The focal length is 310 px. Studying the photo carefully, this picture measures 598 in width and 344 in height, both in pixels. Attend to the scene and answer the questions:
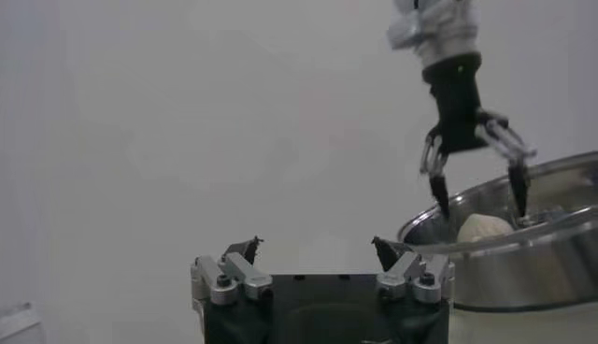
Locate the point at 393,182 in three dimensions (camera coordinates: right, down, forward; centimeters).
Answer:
(20.3, 2.0, 66.8)

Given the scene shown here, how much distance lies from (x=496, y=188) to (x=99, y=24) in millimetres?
794

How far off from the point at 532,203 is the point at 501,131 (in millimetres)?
230

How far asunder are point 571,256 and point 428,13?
271 millimetres

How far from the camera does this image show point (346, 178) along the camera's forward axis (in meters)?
0.656

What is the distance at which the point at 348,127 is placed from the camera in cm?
66.1

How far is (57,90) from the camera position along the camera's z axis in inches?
23.21

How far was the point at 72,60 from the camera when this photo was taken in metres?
0.594

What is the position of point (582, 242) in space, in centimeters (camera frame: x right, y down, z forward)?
(24.0, 5.9, 25.9)

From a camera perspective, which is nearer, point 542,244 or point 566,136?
point 542,244

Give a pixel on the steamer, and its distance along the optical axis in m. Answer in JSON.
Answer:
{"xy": [533, 266], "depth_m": 0.275}

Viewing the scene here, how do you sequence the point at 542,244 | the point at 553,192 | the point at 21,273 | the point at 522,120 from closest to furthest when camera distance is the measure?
1. the point at 542,244
2. the point at 553,192
3. the point at 21,273
4. the point at 522,120

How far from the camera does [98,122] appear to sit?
599mm

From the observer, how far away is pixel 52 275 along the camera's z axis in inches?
23.07

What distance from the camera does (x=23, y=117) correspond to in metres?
0.582

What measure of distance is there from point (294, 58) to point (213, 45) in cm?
16.9

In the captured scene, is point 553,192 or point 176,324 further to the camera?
point 176,324

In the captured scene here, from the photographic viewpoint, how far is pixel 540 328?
28.2 centimetres
